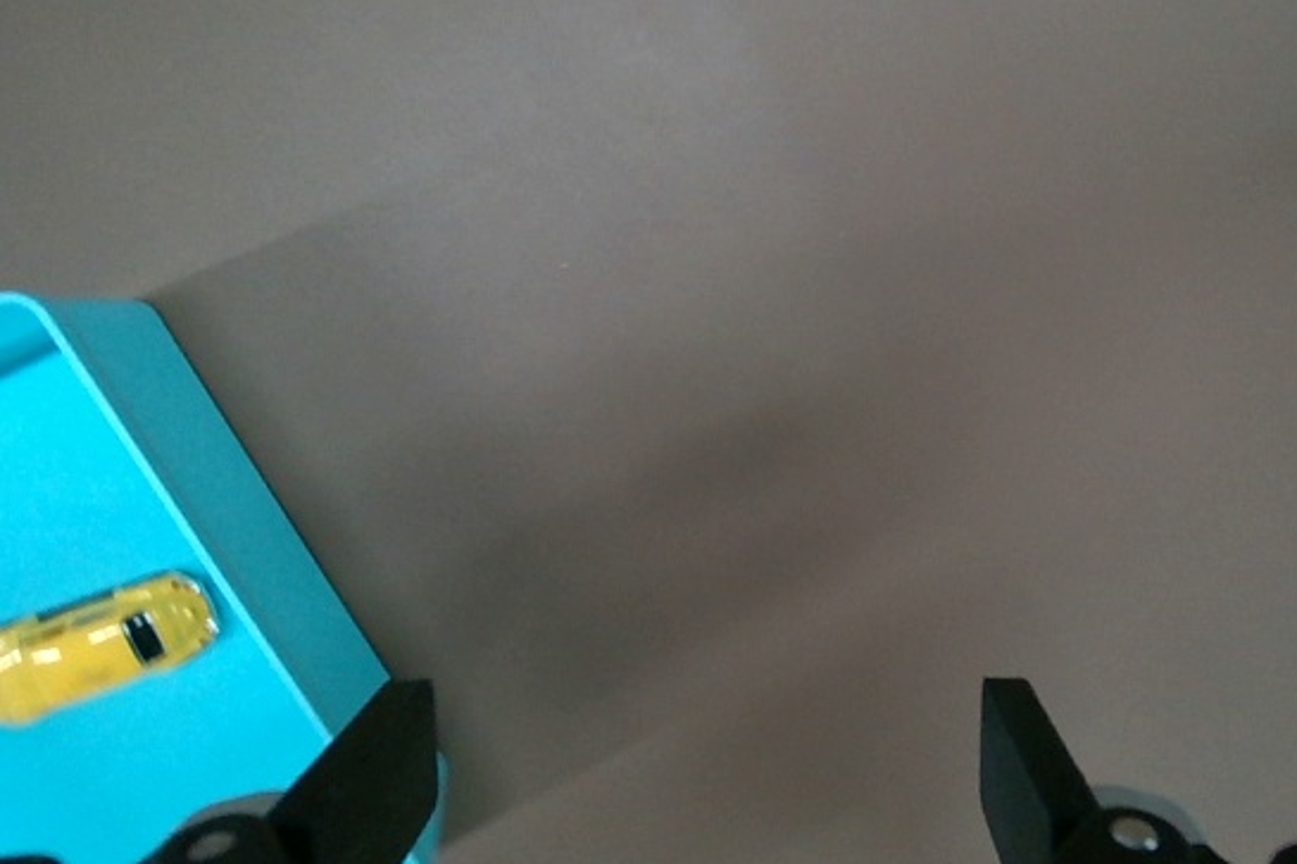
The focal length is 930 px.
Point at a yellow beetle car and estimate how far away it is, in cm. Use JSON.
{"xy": [65, 655], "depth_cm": 42.7}
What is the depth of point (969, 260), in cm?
50.8
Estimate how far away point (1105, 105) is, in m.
0.508
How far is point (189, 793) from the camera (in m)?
0.479
